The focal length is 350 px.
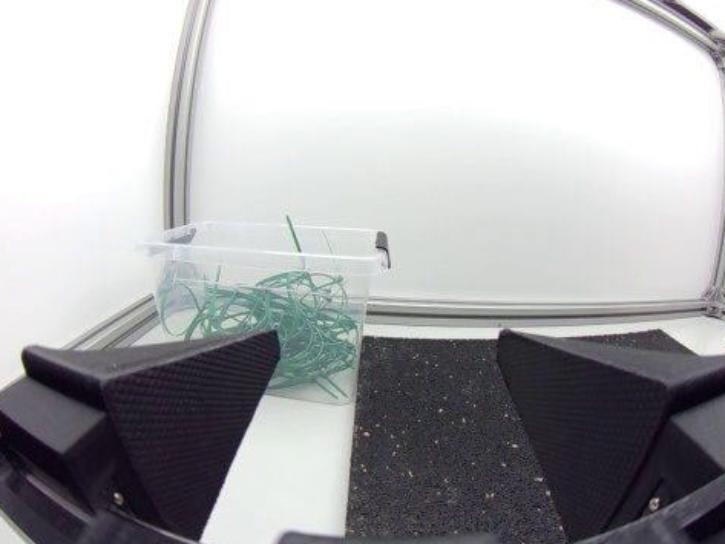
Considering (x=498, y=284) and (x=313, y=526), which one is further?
(x=498, y=284)

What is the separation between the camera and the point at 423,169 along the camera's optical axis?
23.04 inches

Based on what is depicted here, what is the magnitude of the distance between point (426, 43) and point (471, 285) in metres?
0.463

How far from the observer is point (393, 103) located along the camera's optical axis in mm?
556

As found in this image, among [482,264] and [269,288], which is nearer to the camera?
[269,288]

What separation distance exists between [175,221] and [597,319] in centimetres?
85.9

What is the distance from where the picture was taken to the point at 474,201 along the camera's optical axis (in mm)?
596

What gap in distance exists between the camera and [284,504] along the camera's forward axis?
23.1 centimetres

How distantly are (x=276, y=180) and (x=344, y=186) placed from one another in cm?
12.4

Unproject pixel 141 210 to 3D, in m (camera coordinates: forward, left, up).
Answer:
(0.503, 0.380, 0.096)

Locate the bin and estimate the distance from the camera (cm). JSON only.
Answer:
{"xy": [272, 239], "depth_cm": 48.5}

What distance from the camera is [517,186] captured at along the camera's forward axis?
0.585 m

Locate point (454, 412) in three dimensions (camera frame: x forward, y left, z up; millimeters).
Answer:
(345, -96, -154)

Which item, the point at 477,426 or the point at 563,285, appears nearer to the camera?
the point at 477,426

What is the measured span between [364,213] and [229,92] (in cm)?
34.8

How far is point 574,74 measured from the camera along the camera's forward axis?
1.691ft

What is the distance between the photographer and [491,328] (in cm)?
59.2

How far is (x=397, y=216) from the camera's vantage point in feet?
1.999
